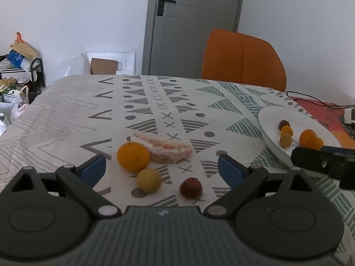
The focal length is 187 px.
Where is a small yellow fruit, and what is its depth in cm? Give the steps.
Pixel: (148, 180)
Opposite edges: (139, 171), (158, 189)
Size in the image = sqrt((158 - 139)^2 + (189 - 171)^2) = 26 px
Physical size ≈ 2.7 cm
Distance from the camera = focal length * physical size / size in the image = 187 * 2.7 / 26 = 19.4 cm
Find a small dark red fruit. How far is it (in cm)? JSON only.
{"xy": [191, 187], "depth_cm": 18.1}
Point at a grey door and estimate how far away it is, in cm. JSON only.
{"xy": [194, 8], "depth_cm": 145.6}
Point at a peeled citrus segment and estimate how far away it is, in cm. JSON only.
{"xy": [164, 150], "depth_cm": 22.8}
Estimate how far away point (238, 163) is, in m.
0.111
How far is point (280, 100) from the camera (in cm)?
47.6
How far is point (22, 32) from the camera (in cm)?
127.6
